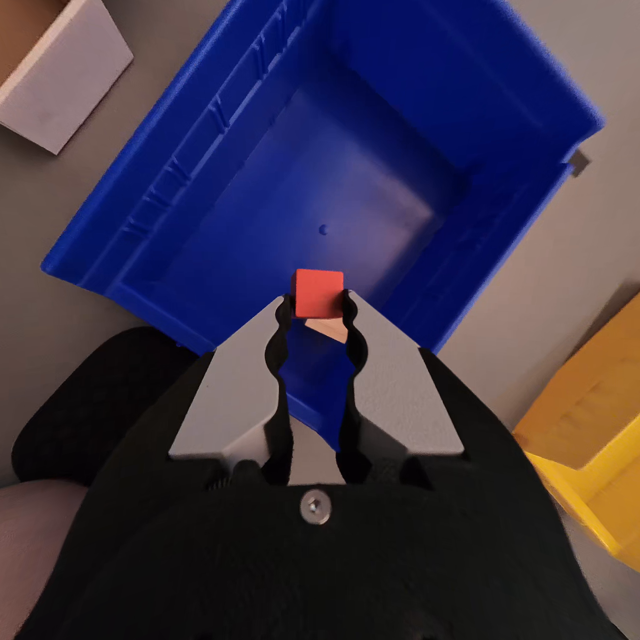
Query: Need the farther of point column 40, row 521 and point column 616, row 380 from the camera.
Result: point column 616, row 380
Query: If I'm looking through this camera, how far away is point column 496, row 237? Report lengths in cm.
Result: approx. 19.1 cm
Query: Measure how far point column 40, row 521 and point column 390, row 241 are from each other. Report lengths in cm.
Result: approx. 36.9 cm
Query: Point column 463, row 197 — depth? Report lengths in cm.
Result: approx. 27.0 cm
